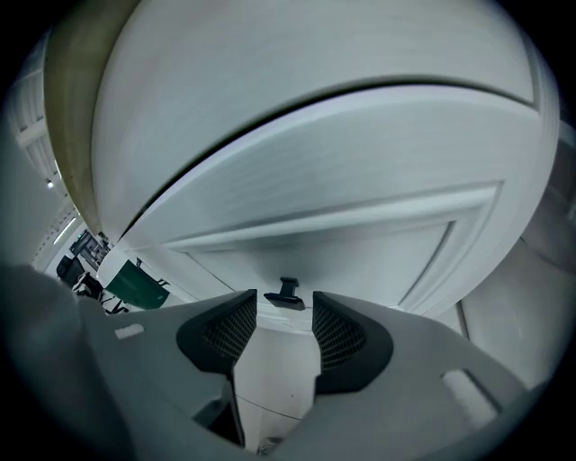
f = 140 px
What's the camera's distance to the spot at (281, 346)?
Roughly 475 millimeters

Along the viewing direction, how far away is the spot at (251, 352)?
Roughly 481 millimeters

